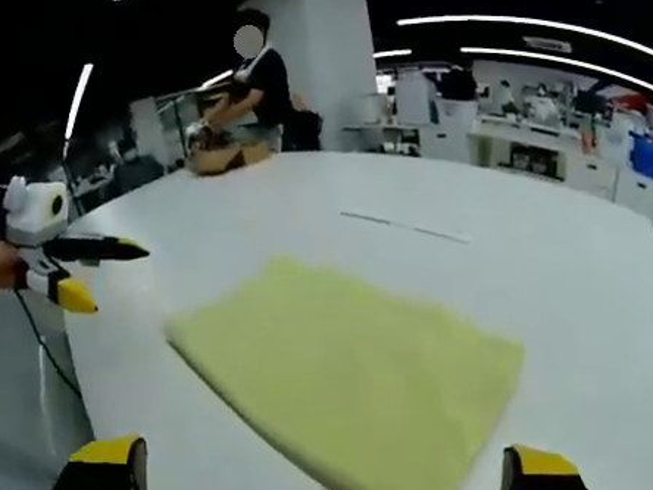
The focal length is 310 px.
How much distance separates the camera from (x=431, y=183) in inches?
30.41

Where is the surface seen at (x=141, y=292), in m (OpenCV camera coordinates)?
(-0.315, 0.069, 0.463)

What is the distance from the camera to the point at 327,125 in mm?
2787

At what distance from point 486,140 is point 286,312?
2791mm

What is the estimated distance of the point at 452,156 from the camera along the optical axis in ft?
7.379

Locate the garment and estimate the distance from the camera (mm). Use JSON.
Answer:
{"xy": [349, 383], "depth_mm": 256}

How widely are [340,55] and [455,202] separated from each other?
9.316 ft

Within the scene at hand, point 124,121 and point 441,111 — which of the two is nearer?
point 441,111

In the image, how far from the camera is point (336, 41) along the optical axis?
2.708 m

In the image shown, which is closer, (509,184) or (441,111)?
(509,184)

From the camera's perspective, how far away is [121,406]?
0.248 m

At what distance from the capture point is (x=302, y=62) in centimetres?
262.0

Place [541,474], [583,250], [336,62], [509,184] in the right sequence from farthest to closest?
[336,62] → [509,184] → [583,250] → [541,474]

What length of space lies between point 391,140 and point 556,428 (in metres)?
3.275

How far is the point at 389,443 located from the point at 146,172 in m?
3.388

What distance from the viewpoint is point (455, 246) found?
46.3 cm

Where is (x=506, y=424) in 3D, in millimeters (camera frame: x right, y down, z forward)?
(150, 138, 192)

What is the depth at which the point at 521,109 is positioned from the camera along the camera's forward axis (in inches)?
170.63
